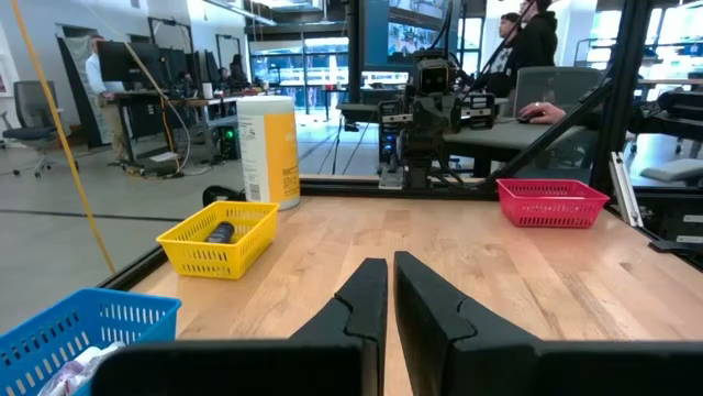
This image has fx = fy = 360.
[request] Range to pixel column 462, row 248? Reply in plain English.
[reply] 0.53 m from the camera.
[request] Please tell me the depth of pixel column 37, row 98 as seen from the camera. Reply in plain English.
[reply] Around 3.64 m.
[request] Checking: how far is pixel column 325, row 64 from pixel column 462, row 248? Reply in plain English.
[reply] Around 3.85 m.
